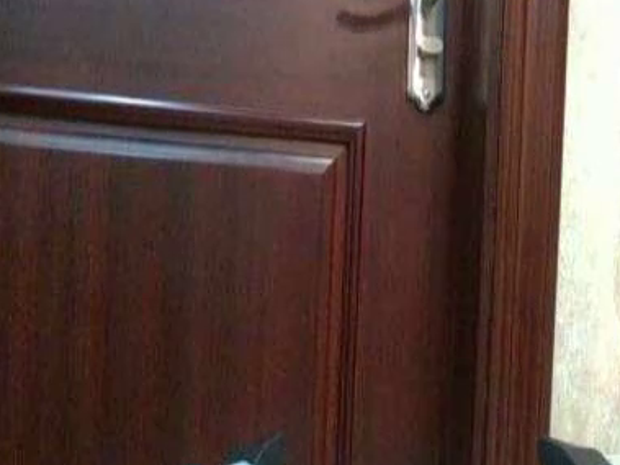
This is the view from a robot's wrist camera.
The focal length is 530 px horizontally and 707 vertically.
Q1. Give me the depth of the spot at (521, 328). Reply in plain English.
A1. 0.519 m.

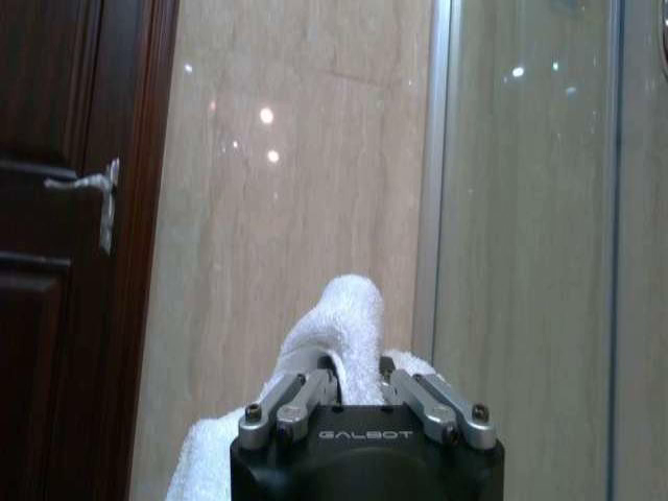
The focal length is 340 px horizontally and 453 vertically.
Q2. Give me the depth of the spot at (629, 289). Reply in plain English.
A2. 0.319 m.

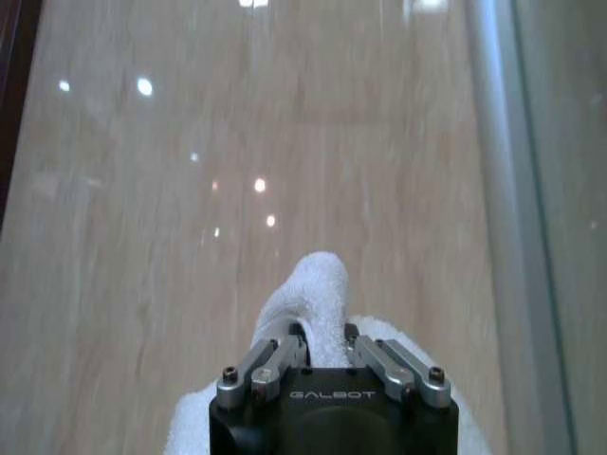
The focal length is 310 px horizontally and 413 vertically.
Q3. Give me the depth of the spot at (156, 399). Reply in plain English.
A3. 0.326 m.

